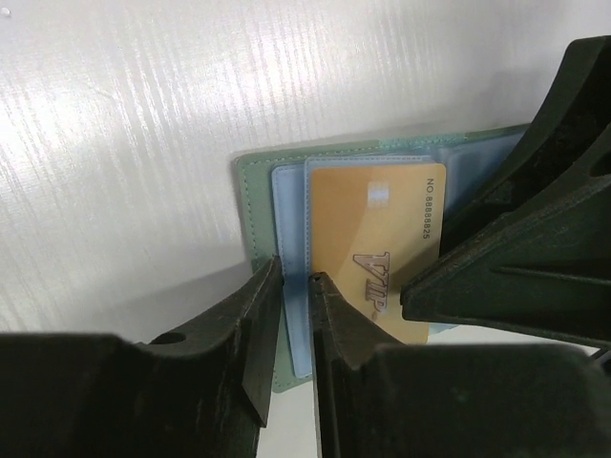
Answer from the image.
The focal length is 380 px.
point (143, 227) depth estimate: 13.1 cm
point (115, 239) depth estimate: 12.8 cm
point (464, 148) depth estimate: 16.3 cm
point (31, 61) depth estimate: 11.0 cm
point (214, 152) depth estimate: 13.7 cm
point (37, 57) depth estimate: 11.1 cm
